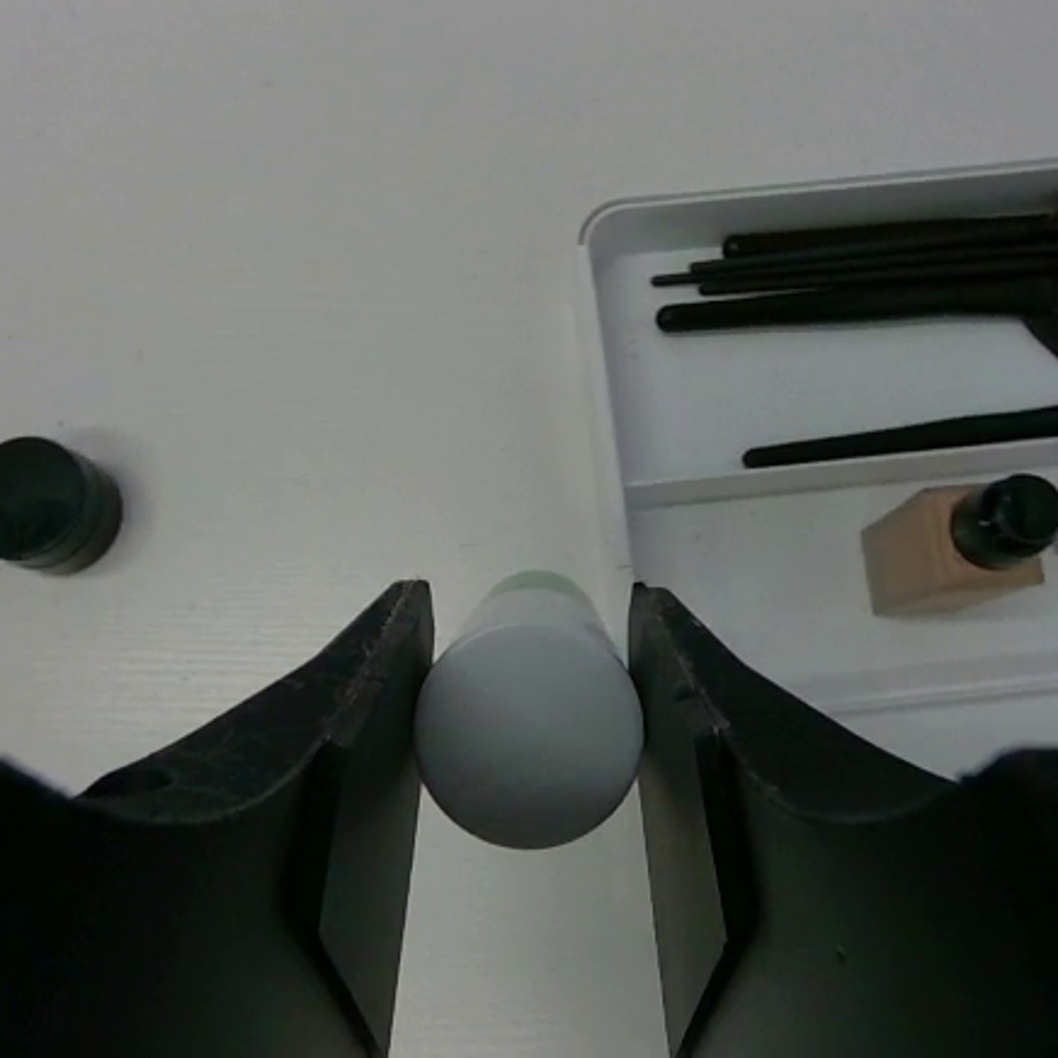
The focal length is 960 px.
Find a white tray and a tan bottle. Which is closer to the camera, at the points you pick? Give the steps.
White tray: pixel (755, 547), depth ≈ 34.4 cm
Tan bottle: pixel (954, 547), depth ≈ 27.3 cm
Comparison: 27.3 < 34.4
Closer to the camera: tan bottle
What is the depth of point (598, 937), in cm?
31.4
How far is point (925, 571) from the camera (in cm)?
28.6
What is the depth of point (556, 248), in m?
0.382
